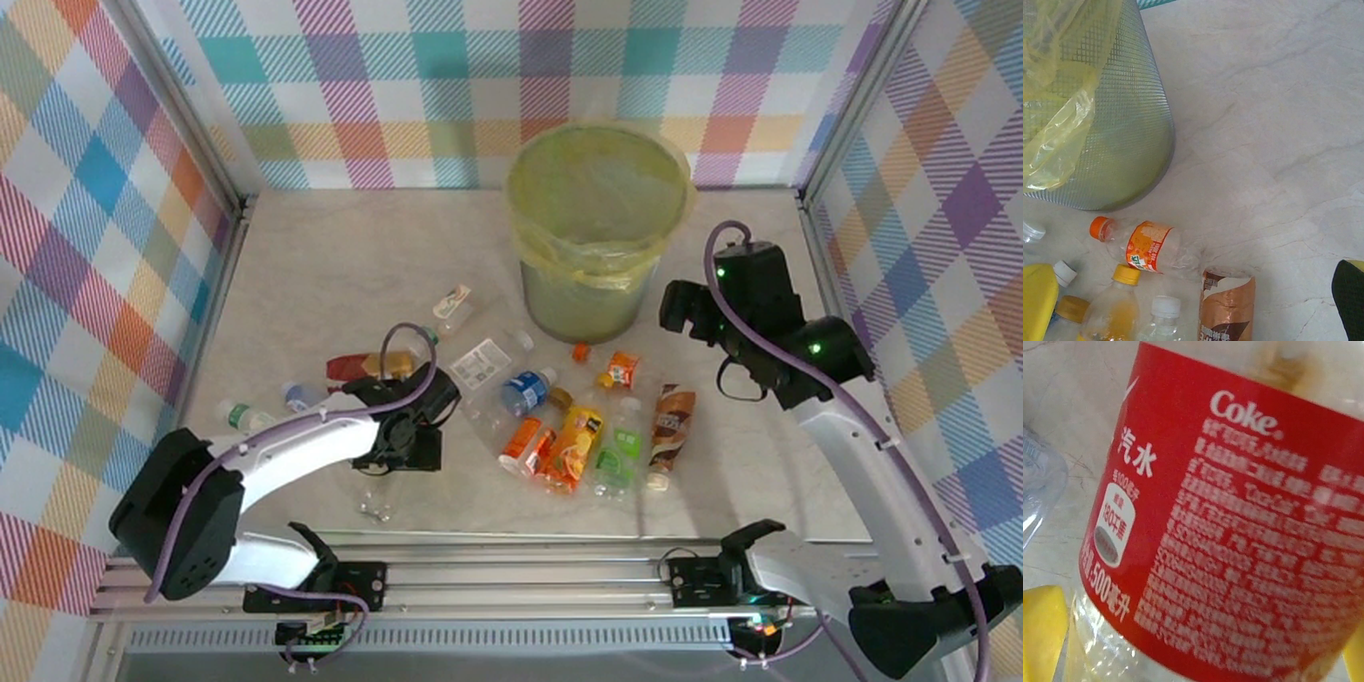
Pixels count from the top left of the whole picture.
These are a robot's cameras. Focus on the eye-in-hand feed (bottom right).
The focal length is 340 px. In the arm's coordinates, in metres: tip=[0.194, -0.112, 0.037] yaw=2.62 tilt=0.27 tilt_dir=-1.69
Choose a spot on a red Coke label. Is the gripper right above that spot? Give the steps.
Red Coke label: at (1271, 534)
Spot straight below the gripper: (1206, 565)
Offset right in the image ≈ 0.014 m
Offset up in the image ≈ 0.034 m
Image right, in the arm's axes = (cos(yaw), sin(yaw)) = (cos(2.62), sin(2.62)) = (-0.867, 0.498)
Image up, in the arm's axes = (-sin(yaw), cos(yaw)) = (-0.498, -0.867)
Move = offset right × image right + offset up × image up = 0.014 × (-0.867, 0.498) + 0.034 × (-0.498, -0.867) = (-0.029, -0.023) m
New position = tip + move = (0.194, -0.112) + (-0.029, -0.023) = (0.165, -0.135) m
Distance to move = √((-0.029)² + (-0.023)²) = 0.037 m
Lined up (within 0.02 m)? 0.037 ≥ 0.02, so no
